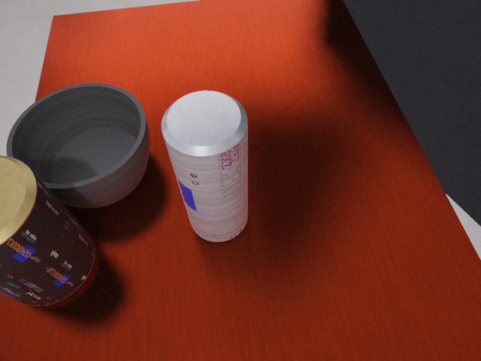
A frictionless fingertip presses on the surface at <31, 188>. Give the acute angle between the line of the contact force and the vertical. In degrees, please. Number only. 45
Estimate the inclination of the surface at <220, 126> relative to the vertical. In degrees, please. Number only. 90
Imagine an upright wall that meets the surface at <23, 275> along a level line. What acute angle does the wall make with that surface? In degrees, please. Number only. 0
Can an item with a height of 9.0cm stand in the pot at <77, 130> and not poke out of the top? No.
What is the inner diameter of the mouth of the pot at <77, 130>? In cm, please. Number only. 10.9
